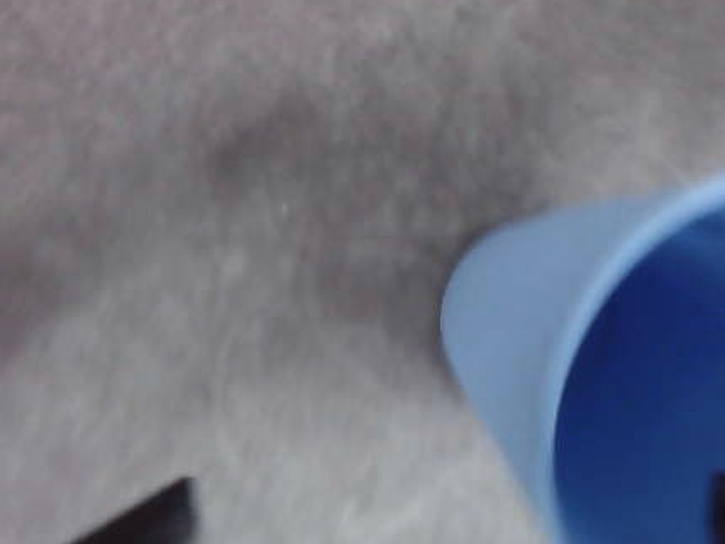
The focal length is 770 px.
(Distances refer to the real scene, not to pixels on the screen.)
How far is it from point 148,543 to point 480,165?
14.6 cm

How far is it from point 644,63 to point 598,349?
0.085m

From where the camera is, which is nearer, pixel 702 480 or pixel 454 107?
pixel 702 480

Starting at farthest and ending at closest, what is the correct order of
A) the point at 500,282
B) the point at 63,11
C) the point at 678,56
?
the point at 678,56 → the point at 63,11 → the point at 500,282

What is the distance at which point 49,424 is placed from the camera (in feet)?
0.677

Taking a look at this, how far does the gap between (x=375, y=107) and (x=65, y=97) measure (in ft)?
0.248

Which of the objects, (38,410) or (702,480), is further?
(38,410)

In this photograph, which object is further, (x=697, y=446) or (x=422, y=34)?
(x=422, y=34)

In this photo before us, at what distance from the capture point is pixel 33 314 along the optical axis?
204mm

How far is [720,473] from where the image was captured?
0.374 feet

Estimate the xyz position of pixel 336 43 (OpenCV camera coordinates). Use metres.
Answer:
(-0.006, -0.060, 0.208)

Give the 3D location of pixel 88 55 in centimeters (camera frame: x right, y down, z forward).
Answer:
(-6.5, -5.2, 20.0)

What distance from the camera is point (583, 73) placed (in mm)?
218

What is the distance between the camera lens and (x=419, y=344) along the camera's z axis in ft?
0.718

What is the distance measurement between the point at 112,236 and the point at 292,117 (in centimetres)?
5.5

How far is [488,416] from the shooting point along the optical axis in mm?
158

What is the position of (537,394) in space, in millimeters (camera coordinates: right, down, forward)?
(28, 19, 119)

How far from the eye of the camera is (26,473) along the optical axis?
0.679 feet

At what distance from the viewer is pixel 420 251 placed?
216 millimetres

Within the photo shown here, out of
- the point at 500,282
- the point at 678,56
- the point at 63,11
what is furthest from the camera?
the point at 678,56

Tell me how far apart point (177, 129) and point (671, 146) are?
0.140m

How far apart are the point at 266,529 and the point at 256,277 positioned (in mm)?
71

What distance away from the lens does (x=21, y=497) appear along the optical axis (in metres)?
0.207
